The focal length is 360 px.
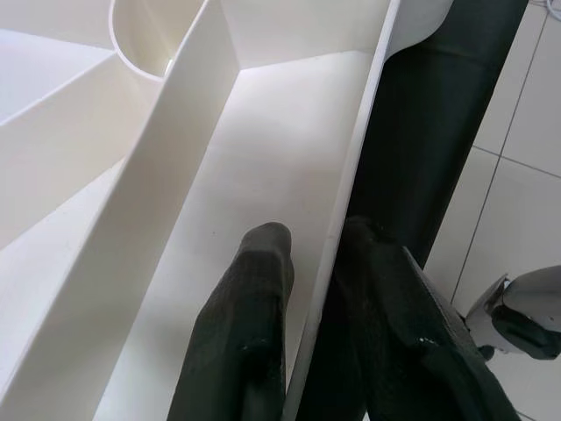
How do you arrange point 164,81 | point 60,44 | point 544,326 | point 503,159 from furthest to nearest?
point 503,159 → point 544,326 → point 60,44 → point 164,81

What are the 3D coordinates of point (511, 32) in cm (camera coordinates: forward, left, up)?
(17.9, -11.4, 8.9)

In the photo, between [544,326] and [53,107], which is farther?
[544,326]

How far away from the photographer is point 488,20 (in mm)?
172

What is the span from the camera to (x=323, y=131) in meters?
0.16

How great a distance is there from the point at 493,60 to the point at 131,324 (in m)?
0.20

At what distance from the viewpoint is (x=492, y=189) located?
0.89 meters

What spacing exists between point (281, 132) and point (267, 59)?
0.140 ft

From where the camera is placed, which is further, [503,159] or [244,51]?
[503,159]

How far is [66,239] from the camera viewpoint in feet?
0.51

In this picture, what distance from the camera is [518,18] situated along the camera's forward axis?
0.18m

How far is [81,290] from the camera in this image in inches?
4.33

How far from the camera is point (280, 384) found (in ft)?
0.21

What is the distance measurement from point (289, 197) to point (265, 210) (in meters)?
0.01

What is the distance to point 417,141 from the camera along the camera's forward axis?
0.15 meters

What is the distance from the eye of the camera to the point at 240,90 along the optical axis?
175 mm

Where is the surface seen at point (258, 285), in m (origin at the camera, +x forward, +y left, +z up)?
(0.066, 0.005, -0.014)

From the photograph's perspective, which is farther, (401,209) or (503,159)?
(503,159)

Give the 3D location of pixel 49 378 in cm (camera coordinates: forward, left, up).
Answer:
(10.2, 6.7, -4.8)

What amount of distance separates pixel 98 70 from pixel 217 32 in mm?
53

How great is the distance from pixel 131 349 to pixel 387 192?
0.11 meters

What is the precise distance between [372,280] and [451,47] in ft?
0.47

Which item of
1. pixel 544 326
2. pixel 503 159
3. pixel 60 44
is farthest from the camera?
pixel 503 159
